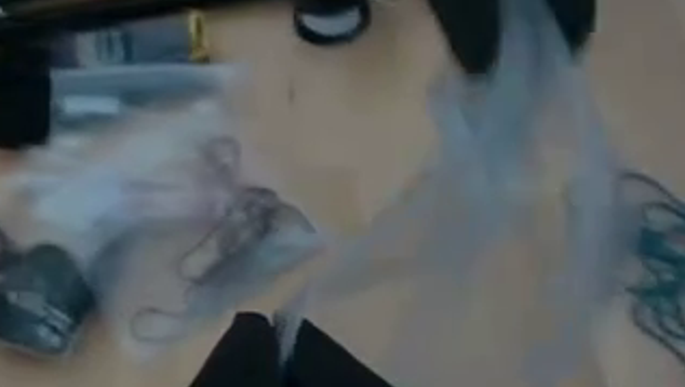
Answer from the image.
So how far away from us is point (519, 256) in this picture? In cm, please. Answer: Approximately 48.5 cm
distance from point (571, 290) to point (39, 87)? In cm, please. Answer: Approximately 44.0 cm
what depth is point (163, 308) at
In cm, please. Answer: Approximately 47.4 cm
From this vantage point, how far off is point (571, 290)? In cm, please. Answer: Approximately 46.9 cm
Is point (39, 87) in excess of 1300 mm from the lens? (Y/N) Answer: N
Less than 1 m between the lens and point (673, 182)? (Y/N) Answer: Y
